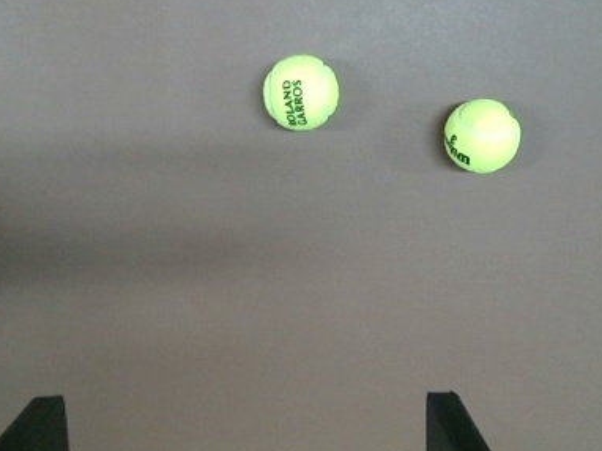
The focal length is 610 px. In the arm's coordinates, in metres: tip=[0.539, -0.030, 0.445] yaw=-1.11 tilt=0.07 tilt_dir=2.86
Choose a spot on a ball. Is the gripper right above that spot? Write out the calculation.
Ball: pixel (300, 85)
Going straight down, the gripper lands at: (294, 165)
Gap right in the image ≈ 0.007 m
Gap up in the image ≈ 0.079 m
Image right, in the arm's axes = (cos(yaw), sin(yaw)) = (cos(-1.11), sin(-1.11)) = (0.445, -0.896)
Image up, in the arm's axes = (-sin(yaw), cos(yaw)) = (0.896, 0.445)
Move = gap right · image right + gap up · image up = 0.007 · (0.445, -0.896) + 0.079 · (0.896, 0.445) = (0.074, 0.029) m
New position = tip + move = (0.539, -0.030) + (0.074, 0.029) = (0.613, -0.001) m
Distance to move = √(0.074² + 0.029²) = 0.079 m
Lined up (within 0.02 m)? 0.079 ≥ 0.02, so no
